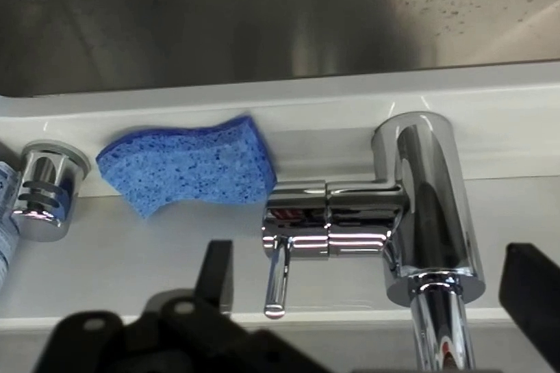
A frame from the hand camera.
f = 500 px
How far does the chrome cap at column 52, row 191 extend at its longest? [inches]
2.7 inches

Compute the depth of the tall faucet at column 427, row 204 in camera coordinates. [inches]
11.2 inches

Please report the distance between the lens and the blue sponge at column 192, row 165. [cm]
33.8 centimetres

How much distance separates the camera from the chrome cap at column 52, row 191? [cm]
33.4 centimetres

